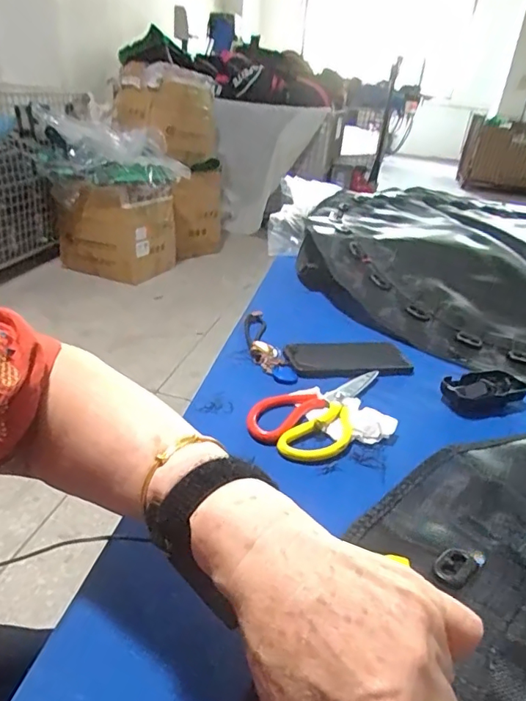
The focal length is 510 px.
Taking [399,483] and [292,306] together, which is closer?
[399,483]

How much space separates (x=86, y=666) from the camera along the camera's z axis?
29.7 centimetres

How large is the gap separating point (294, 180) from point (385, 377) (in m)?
0.845

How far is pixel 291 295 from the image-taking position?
1004 mm

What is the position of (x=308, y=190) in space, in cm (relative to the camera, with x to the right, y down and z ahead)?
(11.8, -40.9, 136.6)

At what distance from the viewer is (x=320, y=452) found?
19.92 inches

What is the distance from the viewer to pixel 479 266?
99.6 cm

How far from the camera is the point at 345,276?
2.848 feet

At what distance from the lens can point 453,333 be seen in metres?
0.798

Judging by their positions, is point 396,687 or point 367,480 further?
point 367,480

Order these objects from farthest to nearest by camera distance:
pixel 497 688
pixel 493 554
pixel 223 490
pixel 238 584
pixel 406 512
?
pixel 406 512
pixel 493 554
pixel 497 688
pixel 223 490
pixel 238 584

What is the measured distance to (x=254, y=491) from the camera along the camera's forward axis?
0.872 ft

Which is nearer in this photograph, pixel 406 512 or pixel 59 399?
pixel 59 399

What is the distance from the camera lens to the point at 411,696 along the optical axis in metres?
0.209

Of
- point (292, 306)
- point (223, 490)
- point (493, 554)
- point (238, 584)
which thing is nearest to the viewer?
point (238, 584)

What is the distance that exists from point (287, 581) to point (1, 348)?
0.213 meters

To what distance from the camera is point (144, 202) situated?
111.13 inches

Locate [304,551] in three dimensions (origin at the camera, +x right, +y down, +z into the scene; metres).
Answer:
(0.020, 0.097, 0.239)

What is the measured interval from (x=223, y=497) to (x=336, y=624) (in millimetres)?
81

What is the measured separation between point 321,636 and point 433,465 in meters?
0.310

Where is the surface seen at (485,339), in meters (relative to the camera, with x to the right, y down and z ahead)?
(0.344, -0.014, 0.798)

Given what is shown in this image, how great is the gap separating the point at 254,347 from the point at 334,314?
24.6cm

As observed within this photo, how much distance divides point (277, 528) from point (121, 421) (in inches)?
4.64
